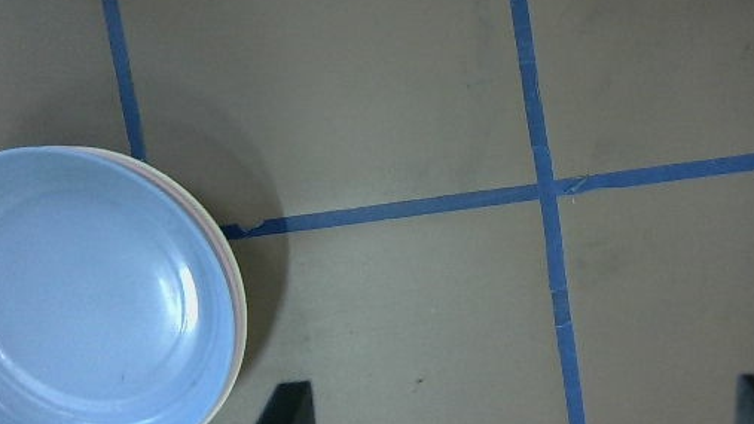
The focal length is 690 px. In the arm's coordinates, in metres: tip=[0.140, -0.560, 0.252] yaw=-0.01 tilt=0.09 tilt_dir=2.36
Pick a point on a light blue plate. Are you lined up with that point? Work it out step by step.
Light blue plate: pixel (115, 331)
Where the gripper would land: (520, 222)
Error right in the image: about -0.256 m
Error up in the image: about -0.066 m
Image right, in the arm's axes = (cos(yaw), sin(yaw)) = (cos(-0.01), sin(-0.01)) = (1.000, -0.010)
Image up, in the arm's axes = (-sin(yaw), cos(yaw)) = (0.010, 1.000)
Move = error right * image right + error up * image up = -0.256 * (1.000, -0.010) + (-0.066) * (0.010, 1.000) = (-0.257, -0.063) m
Target = tip + move = (0.140, -0.560) + (-0.257, -0.063) = (-0.117, -0.623) m
Distance to move = sqrt((-0.257)^2 + (-0.063)^2) = 0.265 m
Lined up (within 0.02 m)? 0.265 >= 0.02, so no
